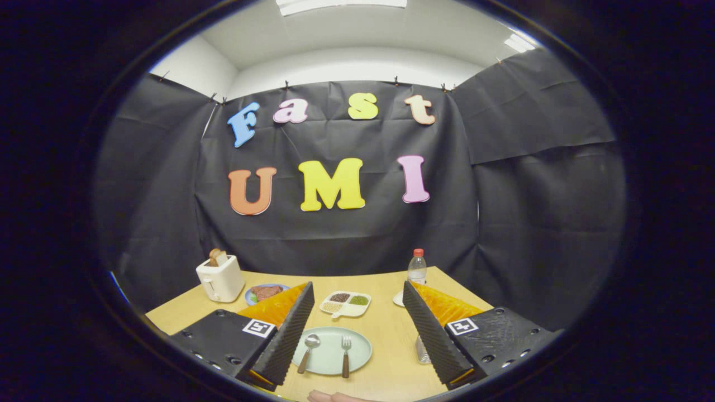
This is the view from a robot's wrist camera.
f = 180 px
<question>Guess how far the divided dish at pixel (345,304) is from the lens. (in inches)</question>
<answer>20.4 inches.</answer>
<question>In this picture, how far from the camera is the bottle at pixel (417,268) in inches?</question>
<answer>20.0 inches.</answer>
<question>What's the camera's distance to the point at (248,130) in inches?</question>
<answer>33.5 inches.</answer>
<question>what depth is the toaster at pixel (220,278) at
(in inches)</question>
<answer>16.0 inches.</answer>
